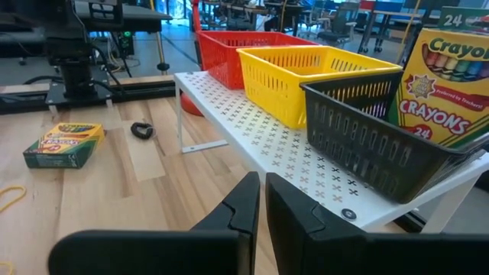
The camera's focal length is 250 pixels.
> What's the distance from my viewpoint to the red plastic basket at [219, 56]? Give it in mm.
Maybe 317 mm.
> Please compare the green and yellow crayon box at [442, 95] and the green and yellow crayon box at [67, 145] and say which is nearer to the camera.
The nearer one is the green and yellow crayon box at [442, 95].
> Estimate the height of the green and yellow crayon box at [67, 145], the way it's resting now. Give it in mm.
It's 28 mm tall.
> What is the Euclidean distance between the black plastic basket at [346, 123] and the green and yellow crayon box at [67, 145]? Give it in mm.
About 398 mm apart.
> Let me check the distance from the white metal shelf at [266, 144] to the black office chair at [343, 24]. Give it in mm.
My estimate is 4810 mm.
